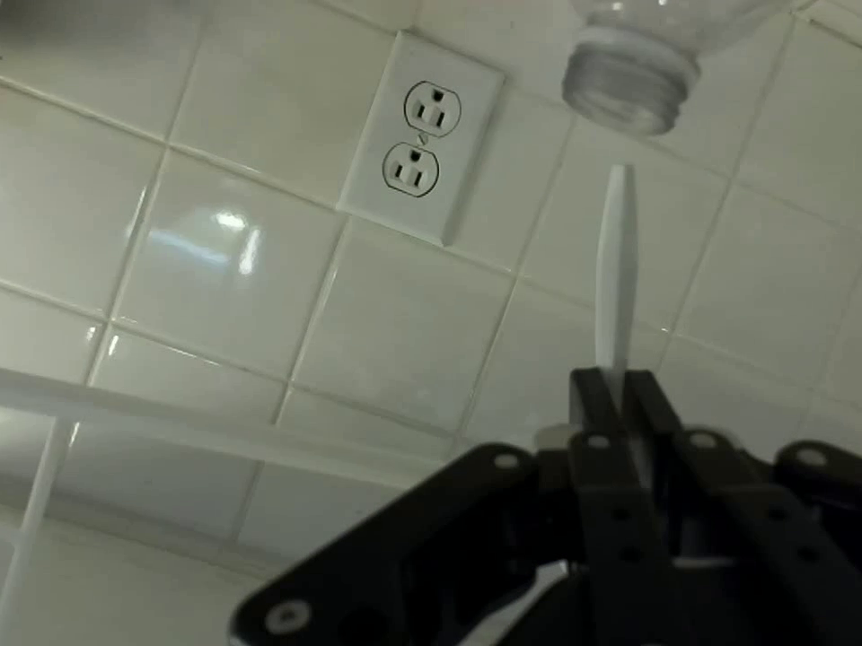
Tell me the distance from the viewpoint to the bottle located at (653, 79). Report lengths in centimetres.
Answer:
13.0
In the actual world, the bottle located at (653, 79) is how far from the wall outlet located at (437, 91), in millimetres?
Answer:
291
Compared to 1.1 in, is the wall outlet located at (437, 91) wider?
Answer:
Yes
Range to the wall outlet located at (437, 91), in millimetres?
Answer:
397
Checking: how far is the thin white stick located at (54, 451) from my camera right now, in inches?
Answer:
15.7
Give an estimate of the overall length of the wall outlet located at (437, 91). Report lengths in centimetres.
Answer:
11.1
